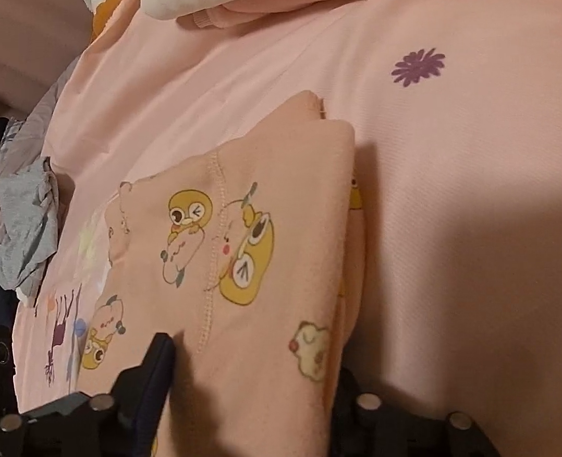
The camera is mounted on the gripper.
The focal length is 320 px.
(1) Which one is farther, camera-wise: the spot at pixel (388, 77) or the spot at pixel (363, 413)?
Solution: the spot at pixel (388, 77)
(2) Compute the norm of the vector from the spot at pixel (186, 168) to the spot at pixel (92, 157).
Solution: 0.346 meters
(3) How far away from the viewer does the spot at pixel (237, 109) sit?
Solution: 0.190 meters
